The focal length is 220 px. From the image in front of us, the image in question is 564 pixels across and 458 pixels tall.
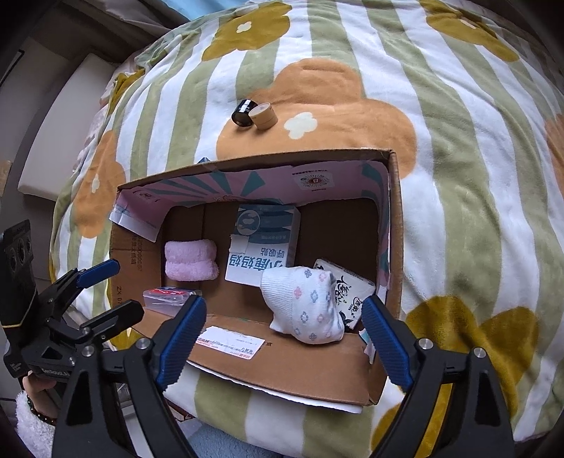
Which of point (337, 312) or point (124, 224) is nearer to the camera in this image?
point (337, 312)

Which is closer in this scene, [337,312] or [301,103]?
[337,312]

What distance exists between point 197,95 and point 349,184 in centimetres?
34.1

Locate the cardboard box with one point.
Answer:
[282,366]

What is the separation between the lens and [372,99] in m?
0.212

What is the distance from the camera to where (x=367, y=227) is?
19.3cm

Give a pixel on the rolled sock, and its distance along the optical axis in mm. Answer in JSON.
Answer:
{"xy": [307, 303], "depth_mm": 167}

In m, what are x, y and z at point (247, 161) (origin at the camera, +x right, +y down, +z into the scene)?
(-0.025, -0.057, 0.155)

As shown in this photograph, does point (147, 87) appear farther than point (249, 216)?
Yes

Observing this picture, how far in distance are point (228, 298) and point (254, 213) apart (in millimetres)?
104

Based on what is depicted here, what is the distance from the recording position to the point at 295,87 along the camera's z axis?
25.8 centimetres

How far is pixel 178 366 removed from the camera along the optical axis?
7.0cm

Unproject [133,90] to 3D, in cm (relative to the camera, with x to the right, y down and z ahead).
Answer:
(-39.8, -39.7, 37.6)

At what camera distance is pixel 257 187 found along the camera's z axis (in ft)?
0.649

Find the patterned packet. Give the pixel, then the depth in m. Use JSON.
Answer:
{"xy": [349, 292], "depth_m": 0.186}

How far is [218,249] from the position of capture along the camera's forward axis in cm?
26.0

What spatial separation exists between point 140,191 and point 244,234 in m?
0.152

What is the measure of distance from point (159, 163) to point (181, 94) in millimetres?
156

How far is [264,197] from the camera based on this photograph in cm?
22.0

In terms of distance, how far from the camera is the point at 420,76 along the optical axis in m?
0.192
